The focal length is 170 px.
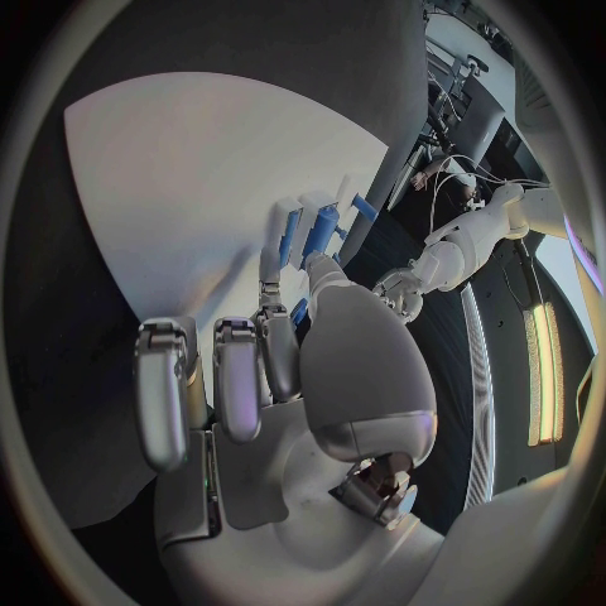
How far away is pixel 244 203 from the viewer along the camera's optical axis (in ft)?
0.321

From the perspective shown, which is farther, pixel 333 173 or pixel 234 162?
pixel 333 173

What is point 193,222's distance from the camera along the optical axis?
77 mm

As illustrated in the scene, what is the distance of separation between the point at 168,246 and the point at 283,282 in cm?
16.0

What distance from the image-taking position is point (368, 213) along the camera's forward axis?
23.0 cm

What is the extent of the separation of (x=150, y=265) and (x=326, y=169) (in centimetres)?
15.5

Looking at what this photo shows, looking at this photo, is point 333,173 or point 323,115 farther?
point 333,173

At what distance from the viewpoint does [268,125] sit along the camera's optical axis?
7.5 centimetres

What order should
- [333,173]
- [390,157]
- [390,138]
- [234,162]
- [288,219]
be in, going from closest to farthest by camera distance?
[234,162] < [288,219] < [333,173] < [390,138] < [390,157]

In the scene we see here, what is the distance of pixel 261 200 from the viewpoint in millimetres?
108

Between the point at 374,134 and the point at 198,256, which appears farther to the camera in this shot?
the point at 374,134

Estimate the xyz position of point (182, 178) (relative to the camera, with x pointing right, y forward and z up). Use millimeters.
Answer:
(-52, 59, 45)

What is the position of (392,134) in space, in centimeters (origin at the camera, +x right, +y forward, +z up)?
(17.3, 22.5, 24.7)

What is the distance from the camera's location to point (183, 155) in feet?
0.174

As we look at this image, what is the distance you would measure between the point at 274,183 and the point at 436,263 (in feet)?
1.168

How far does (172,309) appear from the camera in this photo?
0.094 m

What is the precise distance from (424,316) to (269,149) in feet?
5.848

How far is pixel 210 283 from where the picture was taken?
11.3cm

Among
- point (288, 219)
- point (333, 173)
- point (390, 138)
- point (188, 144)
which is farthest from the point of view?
point (390, 138)

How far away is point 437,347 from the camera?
1.213 m

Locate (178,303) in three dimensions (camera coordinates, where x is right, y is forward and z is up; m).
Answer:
(-0.079, 0.097, -0.001)

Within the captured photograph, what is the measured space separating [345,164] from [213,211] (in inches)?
6.06
